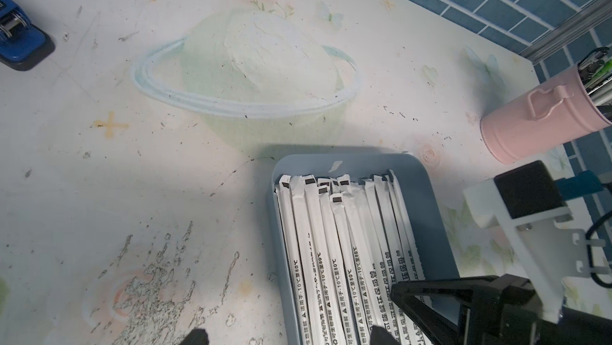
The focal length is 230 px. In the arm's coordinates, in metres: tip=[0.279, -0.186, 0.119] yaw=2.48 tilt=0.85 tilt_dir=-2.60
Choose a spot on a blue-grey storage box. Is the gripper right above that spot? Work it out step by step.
Blue-grey storage box: pixel (359, 165)
Spot straight below the gripper: (236, 304)
Error right in the picture ≈ 0.117 m
Error up in the picture ≈ 0.124 m
Picture right, in the arm's axes = (cos(yaw), sin(yaw)) = (cos(2.48), sin(2.48)) = (-0.789, 0.614)
Picture up, in the arm's axes = (-sin(yaw), cos(yaw)) = (-0.614, -0.789)
Move = error right * picture right + error up * picture up = 0.117 * (-0.789, 0.614) + 0.124 * (-0.614, -0.789) = (-0.168, -0.026) m
Goal = tip + move = (0.279, -0.186) + (-0.168, -0.026) = (0.111, -0.212) m
Distance to move = sqrt((-0.168)^2 + (-0.026)^2) = 0.170 m
Lined up (within 0.02 m)? 0.170 >= 0.02, so no
